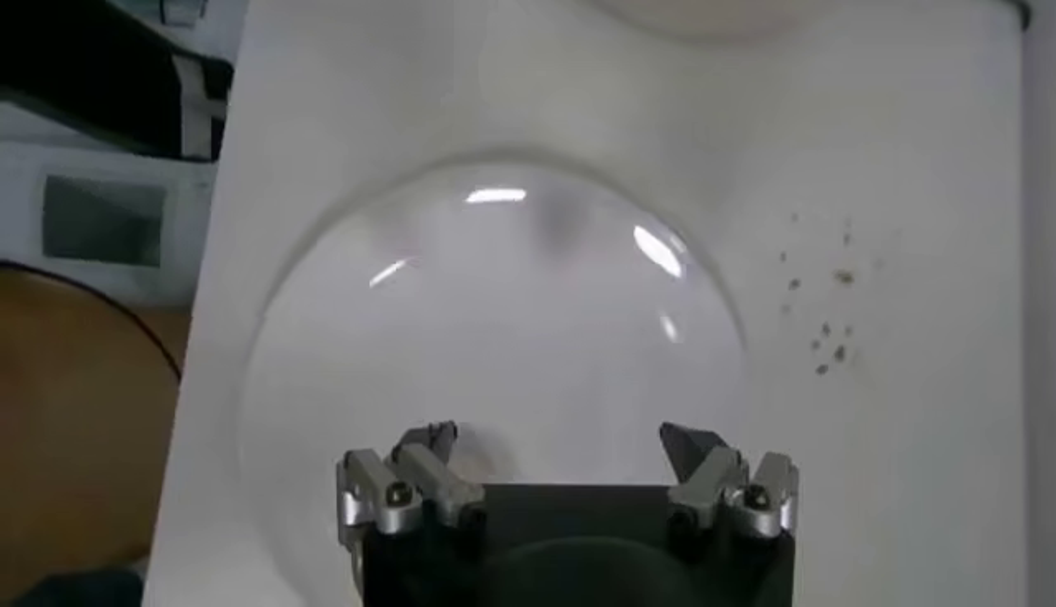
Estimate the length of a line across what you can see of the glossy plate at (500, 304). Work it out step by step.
Physical size ~ 30.5 cm
Edges: (240, 444), (701, 269)
Size in the image = sqrt((701 - 240)**2 + (444 - 269)**2) = 493 px
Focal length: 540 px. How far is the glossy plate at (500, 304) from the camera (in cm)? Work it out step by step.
Depth = focal length * physical size / size in the image = 540 * 30.5 / 493 = 33.4 cm
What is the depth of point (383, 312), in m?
0.345
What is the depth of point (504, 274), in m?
0.359
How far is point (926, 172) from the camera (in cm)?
41.9
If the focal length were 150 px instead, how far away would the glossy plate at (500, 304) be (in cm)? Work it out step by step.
Depth = focal length * physical size / size in the image = 150 * 30.5 / 493 = 9.3 cm
